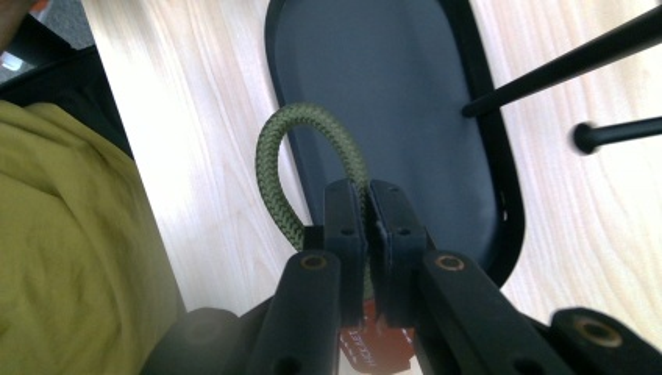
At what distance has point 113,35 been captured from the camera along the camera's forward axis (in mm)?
275

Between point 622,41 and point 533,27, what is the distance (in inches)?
6.94

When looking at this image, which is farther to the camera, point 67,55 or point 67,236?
point 67,55

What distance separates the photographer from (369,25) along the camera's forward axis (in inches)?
10.70

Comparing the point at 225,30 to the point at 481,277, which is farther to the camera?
the point at 225,30

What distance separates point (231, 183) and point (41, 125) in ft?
0.71

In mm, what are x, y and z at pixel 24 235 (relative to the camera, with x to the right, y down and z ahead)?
(-266, 42, 293)

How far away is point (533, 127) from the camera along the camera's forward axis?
278mm

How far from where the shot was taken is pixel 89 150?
33.1 cm

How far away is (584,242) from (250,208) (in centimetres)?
28.2

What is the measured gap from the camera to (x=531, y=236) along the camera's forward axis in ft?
0.93

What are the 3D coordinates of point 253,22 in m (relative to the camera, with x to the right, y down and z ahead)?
(-0.062, -0.133, 0.272)

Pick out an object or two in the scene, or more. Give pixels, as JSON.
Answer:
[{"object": "red tag", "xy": [359, 344]}]

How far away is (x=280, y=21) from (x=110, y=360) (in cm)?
34.7

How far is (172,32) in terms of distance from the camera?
27.4cm

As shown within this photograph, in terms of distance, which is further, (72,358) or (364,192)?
(72,358)

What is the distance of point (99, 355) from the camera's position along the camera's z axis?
31.6cm

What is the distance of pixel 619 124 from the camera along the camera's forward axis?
0.877 feet
